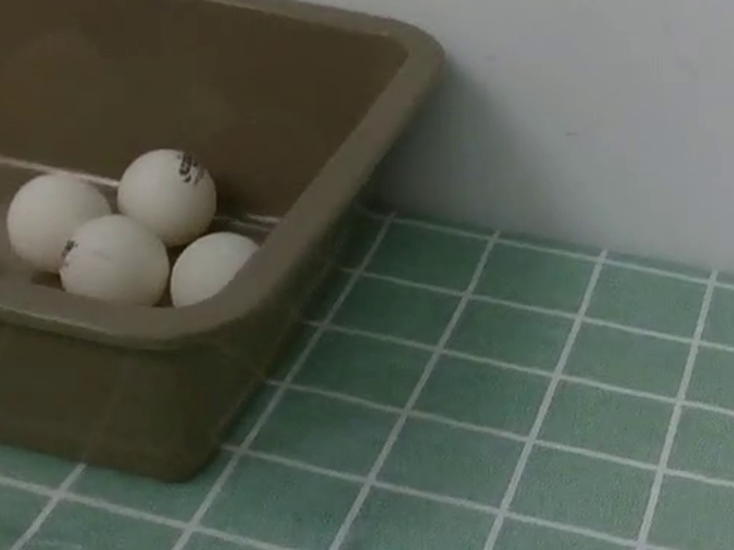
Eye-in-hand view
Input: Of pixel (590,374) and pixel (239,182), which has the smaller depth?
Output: pixel (590,374)
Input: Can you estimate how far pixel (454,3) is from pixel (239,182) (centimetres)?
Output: 12.3
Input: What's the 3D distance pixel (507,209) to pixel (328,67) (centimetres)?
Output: 10.3
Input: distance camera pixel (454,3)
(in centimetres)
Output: 56.0
